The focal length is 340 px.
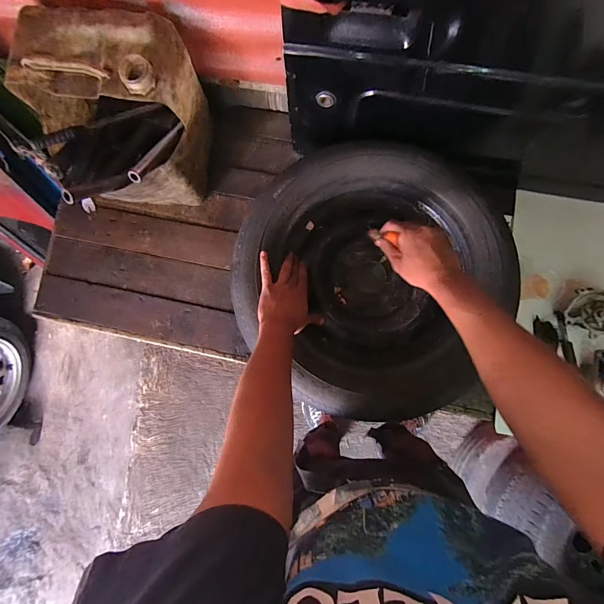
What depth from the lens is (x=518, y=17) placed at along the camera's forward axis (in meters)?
0.70

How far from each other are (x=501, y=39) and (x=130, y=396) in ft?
5.66

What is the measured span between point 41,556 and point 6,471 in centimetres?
38.9

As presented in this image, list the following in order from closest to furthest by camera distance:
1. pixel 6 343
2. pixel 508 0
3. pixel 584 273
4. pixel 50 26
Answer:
pixel 50 26, pixel 508 0, pixel 584 273, pixel 6 343

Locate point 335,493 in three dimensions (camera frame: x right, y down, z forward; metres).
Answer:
(0.039, 0.222, 0.403)

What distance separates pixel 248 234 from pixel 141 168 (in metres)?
0.23

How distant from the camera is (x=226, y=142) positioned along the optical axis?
82.6 centimetres

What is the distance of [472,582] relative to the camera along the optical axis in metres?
0.27

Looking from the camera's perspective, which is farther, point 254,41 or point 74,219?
point 74,219

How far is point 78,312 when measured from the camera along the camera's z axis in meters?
0.81

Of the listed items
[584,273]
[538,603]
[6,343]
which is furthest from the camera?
[6,343]

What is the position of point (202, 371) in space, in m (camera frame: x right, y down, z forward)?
(-0.424, 0.295, 1.446)

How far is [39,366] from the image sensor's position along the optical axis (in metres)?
1.52

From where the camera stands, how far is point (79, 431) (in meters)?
1.51

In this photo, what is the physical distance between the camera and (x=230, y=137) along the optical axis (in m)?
0.83

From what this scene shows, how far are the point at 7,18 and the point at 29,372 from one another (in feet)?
4.58

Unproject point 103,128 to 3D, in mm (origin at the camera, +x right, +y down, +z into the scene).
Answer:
(-405, -354, 674)

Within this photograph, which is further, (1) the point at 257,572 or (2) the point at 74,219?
(2) the point at 74,219

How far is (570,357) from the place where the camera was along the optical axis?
2.528ft

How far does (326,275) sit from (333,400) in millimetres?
238

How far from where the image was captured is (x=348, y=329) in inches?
26.66

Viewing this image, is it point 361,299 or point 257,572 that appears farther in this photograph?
point 361,299

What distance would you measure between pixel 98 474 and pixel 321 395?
1.38 metres
